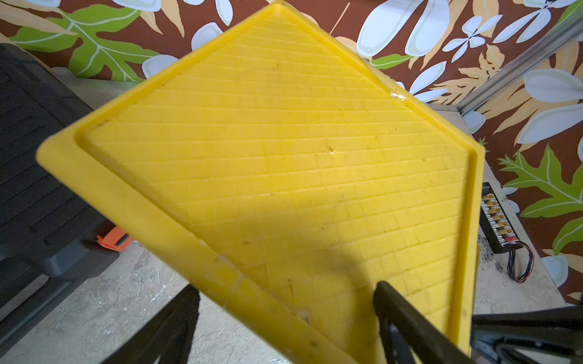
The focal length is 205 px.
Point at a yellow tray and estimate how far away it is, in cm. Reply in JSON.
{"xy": [283, 142], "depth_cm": 11.8}
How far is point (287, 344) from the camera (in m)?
0.076
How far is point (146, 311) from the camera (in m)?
0.243
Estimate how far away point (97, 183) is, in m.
0.080
